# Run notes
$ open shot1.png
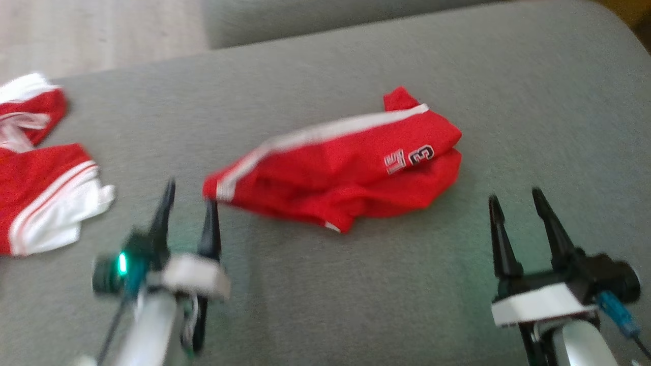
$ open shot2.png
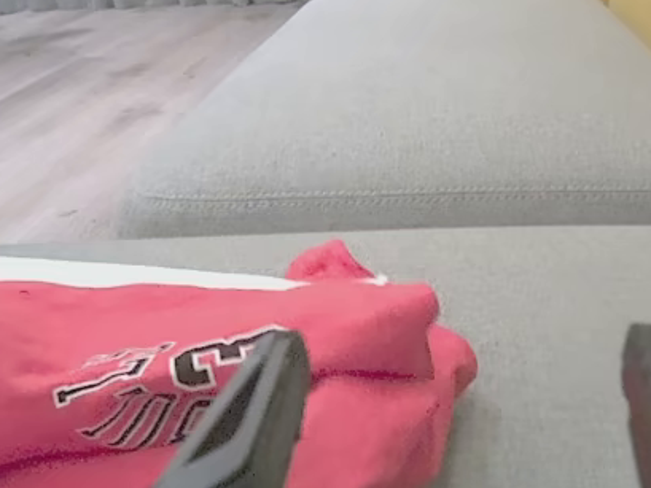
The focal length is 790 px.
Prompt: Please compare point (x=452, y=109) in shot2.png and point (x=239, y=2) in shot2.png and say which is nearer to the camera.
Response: Point (x=452, y=109) in shot2.png is closer.

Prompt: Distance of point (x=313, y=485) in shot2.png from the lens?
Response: 20.2 cm.

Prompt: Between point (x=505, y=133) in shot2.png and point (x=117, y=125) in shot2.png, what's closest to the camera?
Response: That's point (x=505, y=133) in shot2.png.

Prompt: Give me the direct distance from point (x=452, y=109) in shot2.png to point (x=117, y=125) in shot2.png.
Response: It's about 153.0 cm.

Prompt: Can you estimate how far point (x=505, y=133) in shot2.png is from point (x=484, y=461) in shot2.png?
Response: About 44.5 cm.

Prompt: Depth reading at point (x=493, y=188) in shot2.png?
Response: Depth: 61.6 cm.

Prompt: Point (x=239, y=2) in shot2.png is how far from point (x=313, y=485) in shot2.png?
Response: Close to 369.9 cm.

